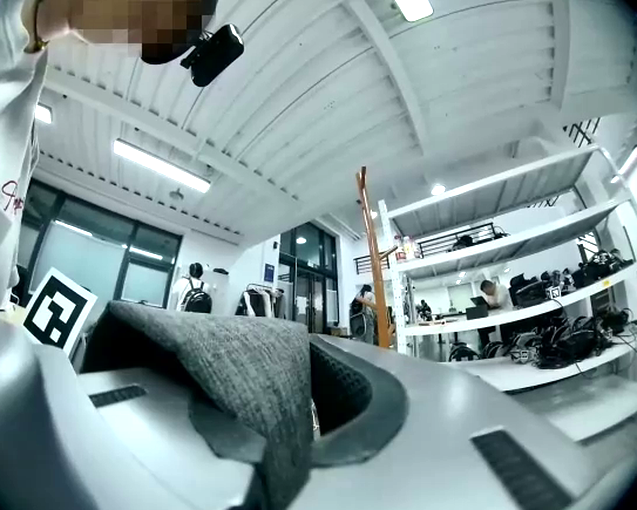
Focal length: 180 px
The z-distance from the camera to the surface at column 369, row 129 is 1.61 m.
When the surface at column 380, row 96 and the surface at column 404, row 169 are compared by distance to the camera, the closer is the surface at column 380, row 96.
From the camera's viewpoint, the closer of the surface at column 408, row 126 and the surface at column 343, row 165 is the surface at column 408, row 126.
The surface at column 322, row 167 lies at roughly 2.10 m from the camera.
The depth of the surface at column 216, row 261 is 3.25 m.
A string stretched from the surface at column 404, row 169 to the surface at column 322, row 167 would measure 1.00 m.
